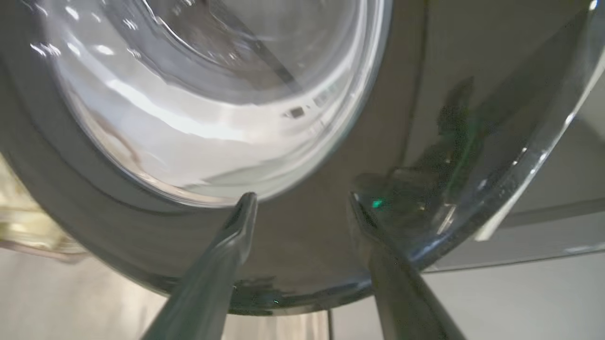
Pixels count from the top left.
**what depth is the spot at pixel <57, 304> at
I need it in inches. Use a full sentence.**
The distance between the lens and the spot at pixel <57, 304> is 15.4 inches.

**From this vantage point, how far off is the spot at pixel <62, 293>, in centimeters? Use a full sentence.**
From the viewpoint of this photo, the spot at pixel <62, 293> is 40.2 centimeters away.

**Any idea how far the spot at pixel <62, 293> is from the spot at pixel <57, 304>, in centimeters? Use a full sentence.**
The segment joining the spot at pixel <62, 293> and the spot at pixel <57, 304> has a length of 1.9 centimeters.

